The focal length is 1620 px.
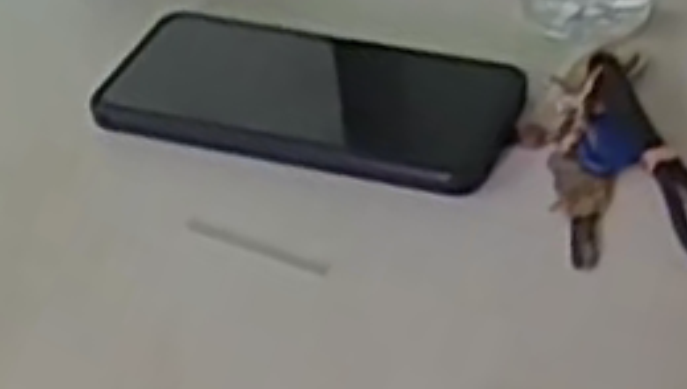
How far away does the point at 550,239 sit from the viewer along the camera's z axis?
592 millimetres

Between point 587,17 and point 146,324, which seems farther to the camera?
point 587,17

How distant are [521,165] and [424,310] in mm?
94

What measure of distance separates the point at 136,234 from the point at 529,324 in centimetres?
15.5

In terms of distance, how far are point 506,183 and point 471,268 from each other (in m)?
0.052

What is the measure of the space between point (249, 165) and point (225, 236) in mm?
38

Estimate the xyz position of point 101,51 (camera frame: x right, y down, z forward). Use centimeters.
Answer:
(-10.6, -6.2, 71.0)

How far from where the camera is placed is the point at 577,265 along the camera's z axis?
58.5 cm

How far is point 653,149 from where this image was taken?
0.616 meters

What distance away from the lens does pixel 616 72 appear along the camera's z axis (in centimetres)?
65.5

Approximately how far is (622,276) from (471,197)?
2.74 inches

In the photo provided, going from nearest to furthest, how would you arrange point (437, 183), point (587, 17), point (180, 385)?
point (180, 385) < point (437, 183) < point (587, 17)

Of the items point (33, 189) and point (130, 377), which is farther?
point (33, 189)

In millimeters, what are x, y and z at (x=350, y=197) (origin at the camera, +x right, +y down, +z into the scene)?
(3, 1, 611)

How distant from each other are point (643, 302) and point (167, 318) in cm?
16.6

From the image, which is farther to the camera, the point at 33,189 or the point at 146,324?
the point at 33,189

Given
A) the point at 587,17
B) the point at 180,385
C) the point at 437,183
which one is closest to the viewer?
the point at 180,385

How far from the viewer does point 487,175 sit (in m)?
0.618

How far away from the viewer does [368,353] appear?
1.785 feet

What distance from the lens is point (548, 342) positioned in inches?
21.75

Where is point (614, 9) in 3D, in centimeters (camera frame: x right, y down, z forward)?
(11.9, -8.1, 70.9)

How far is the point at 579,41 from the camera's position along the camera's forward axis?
70.0 cm

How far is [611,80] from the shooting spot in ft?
2.134
